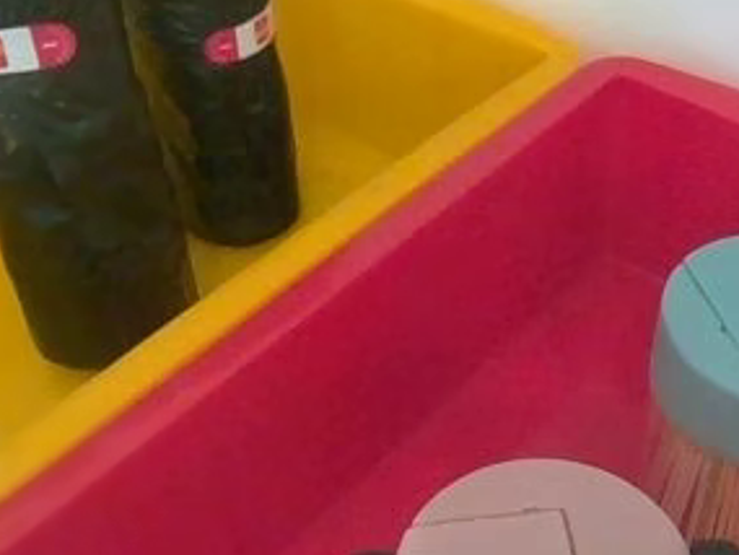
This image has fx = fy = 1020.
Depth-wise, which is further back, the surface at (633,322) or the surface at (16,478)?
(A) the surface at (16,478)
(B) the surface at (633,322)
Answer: B
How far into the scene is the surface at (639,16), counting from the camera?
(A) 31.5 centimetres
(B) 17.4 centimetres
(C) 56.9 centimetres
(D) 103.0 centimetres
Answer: A
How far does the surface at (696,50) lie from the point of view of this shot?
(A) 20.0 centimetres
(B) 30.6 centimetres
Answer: B
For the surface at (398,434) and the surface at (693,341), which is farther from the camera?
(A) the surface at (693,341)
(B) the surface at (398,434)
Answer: B
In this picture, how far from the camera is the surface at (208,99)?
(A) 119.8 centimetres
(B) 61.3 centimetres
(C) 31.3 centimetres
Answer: C
